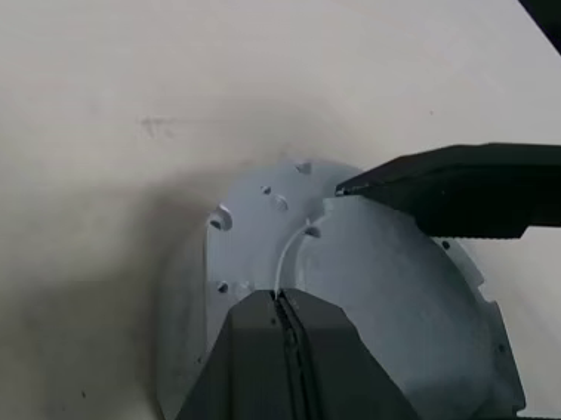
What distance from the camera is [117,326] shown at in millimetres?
133

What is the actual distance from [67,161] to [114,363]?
0.055m

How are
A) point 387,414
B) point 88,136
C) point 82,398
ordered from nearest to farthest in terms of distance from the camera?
point 387,414, point 82,398, point 88,136

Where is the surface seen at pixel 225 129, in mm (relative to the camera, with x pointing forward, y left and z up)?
(197, 19, 27)

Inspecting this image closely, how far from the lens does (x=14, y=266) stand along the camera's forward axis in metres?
0.125

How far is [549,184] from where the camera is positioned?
14.7cm

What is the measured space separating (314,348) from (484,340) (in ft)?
0.293

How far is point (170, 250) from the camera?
0.508ft

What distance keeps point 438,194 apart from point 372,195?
0.016m

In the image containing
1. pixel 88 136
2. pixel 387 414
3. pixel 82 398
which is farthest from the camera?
pixel 88 136

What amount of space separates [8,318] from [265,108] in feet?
0.421

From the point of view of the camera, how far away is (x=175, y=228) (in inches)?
6.30

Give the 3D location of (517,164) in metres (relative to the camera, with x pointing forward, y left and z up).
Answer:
(0.143, -0.055, 0.010)

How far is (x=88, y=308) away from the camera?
5.13 inches

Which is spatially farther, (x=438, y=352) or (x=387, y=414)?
(x=438, y=352)

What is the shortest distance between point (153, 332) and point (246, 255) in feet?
0.110

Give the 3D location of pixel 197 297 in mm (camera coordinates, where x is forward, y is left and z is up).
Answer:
(122, 18, -19)

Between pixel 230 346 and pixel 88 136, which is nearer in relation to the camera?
pixel 230 346

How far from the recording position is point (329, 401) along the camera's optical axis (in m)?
0.064

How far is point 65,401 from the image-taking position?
0.378 ft

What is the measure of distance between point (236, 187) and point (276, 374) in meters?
0.074

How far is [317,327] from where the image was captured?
0.076m

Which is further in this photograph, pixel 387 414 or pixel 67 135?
pixel 67 135
